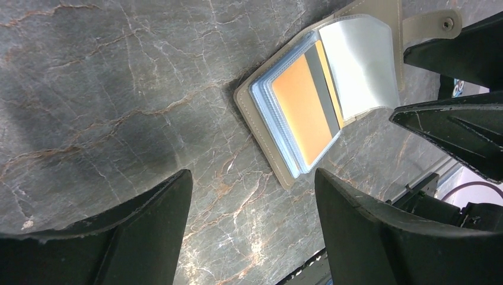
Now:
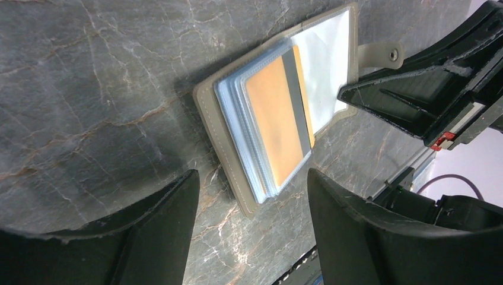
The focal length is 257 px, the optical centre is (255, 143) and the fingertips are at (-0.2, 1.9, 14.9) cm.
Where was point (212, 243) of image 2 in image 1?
[227, 230]
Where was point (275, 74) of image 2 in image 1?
[299, 72]
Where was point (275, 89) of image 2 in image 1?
[300, 85]
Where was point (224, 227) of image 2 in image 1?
[239, 215]
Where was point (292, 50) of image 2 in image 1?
[315, 46]
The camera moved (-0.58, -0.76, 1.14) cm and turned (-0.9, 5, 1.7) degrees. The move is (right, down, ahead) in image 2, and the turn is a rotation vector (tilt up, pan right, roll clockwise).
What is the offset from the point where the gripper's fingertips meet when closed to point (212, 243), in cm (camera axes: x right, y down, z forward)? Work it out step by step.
Same point in image 1: (227, 230)
Lens distortion: small
With the camera's turn undone = (227, 230) rotated by (0.9, -5, -1.7) degrees = (207, 228)
Parallax in y = 228 - 243 = -15 px
Pixels from centre = 228 - 143 = 85 px
Depth = (focal length · move down - pixels from centre · move ahead) / parallax = (257 · (-0.76) - 85 · 1.14) / (-15) = (-195.32 - 96.9) / (-15) = -292.22 / (-15) = 19.5 cm
Right of the camera = (x - centre x) · depth / focal length = (212 - 255) · 19.5 / 257 = -3.3 cm
Down from the camera = (y - centre y) · depth / focal length = (243 - 143) · 19.5 / 257 = 7.6 cm
From the fingertips = (right, down, depth) - fingertips = (-3.3, 7.6, 19.5) - (-0.2, 1.9, 14.9) = (-3.1, 5.7, 4.6) cm
Would closing now pinch that exact spot? no
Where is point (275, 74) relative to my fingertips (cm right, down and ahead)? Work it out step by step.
Same point in image 1: (299, 72)
Lens distortion: small
With the camera's turn undone = (299, 72) rotated by (0.9, -5, -1.7) degrees = (274, 67)
Parallax in y = 67 - 74 = -7 px, too small to triangulate
Depth by eye ≈ 15.7 cm
Right of the camera = (x - centre x) · depth / focal length = (275 - 255) · 15.7 / 257 = 1.2 cm
Down from the camera = (y - centre y) · depth / focal length = (74 - 143) · 15.7 / 257 = -4.2 cm
From the fingertips = (right, down, depth) - fingertips = (1.2, -4.2, 15.7) - (-0.2, 1.9, 14.9) = (1.4, -6.1, 0.8) cm
Would closing now pinch that exact spot? no
